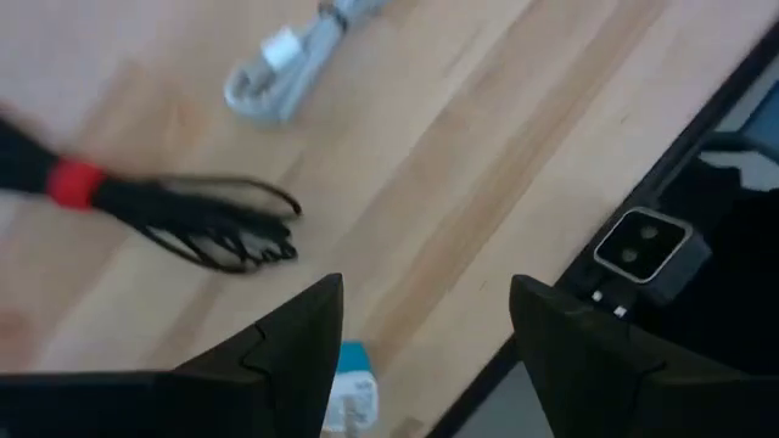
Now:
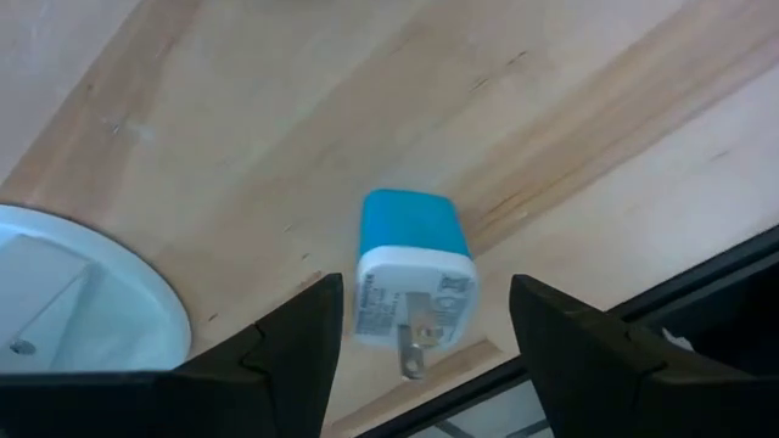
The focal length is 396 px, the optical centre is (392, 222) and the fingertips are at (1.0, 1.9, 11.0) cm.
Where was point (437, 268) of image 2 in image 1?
[352, 381]
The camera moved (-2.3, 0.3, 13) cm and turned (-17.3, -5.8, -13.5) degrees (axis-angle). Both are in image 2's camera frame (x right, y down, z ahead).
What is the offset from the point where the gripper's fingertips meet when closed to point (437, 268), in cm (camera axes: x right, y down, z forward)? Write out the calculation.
Same point in image 1: (352, 381)
Lens distortion: small
Corrected for the turn = (352, 381) rotated by (17.3, 5.8, 13.5) degrees = (374, 246)
Shift in x = 374 - 437 = -63 px
Pixels from centre = 374 - 392 = -18 px
Depth = (focal length * move right - pixels from centre * move ahead) / shift = (396 * (-2.3) - (-18) * 13) / (-63) = (-910.8 - (-234)) / (-63) = -676.8 / (-63) = 10.7 cm
Right of the camera = (x - centre x) * depth / focal length = (437 - 392) * 10.7 / 396 = 1.2 cm
Down from the camera = (y - centre y) * depth / focal length = (268 - 222) * 10.7 / 396 = 1.2 cm
From the fingertips = (right, down, depth) - fingertips = (1.2, 1.2, 10.7) - (1.0, 1.9, 11.0) = (0.2, -0.7, -0.3) cm
Between the fingers? yes
